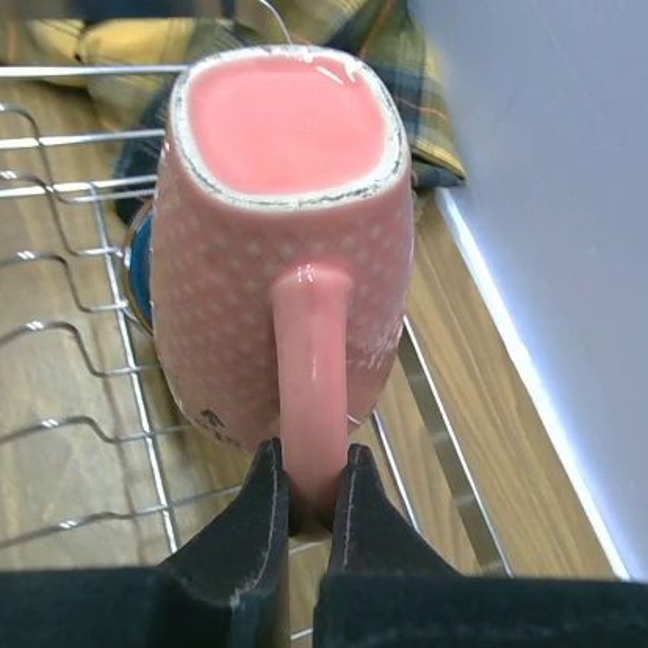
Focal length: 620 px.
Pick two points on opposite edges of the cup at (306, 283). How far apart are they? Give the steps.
Physical span ≈ 5.5 cm
Opposite edges: (151, 268), (405, 294)
Span in pixels = √((405 - 151)² + (294 - 268)²) = 255 px
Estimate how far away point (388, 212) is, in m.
0.113
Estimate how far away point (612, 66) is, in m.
0.255
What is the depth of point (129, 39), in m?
0.294
